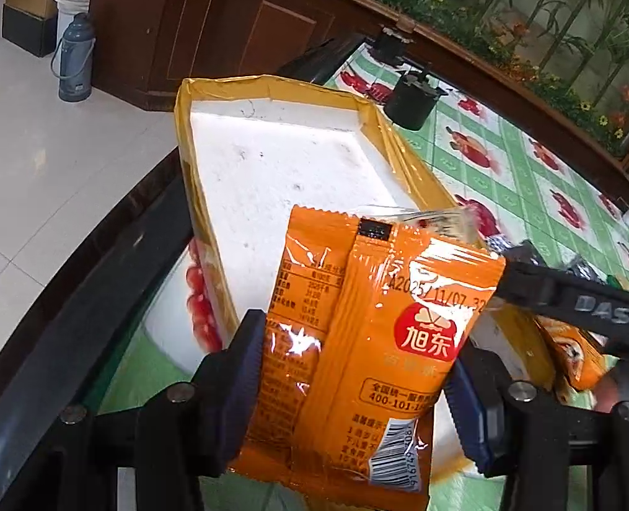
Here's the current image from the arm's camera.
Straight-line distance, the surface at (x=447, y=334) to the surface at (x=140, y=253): 17.7 cm.
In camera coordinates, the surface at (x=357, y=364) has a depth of 9.9 cm.
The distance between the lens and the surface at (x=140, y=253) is 20.6 cm.
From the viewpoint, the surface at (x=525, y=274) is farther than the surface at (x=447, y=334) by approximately 3.3 cm.
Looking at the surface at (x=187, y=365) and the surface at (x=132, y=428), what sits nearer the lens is the surface at (x=132, y=428).
